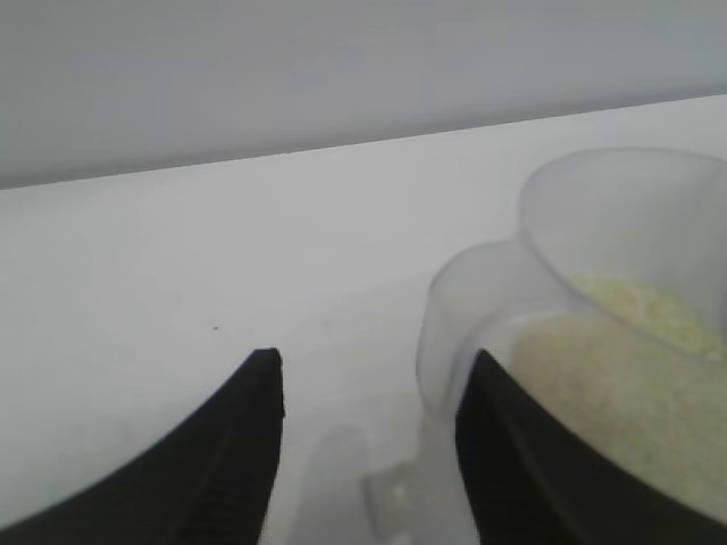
[INFO] camera range to the point at (468, 404): 111 millimeters
[INFO] nearer to lens (the point at (260, 258) / the point at (319, 173)): the point at (260, 258)
[INFO] deeper object, the point at (169, 325) vs the point at (569, 251): the point at (569, 251)
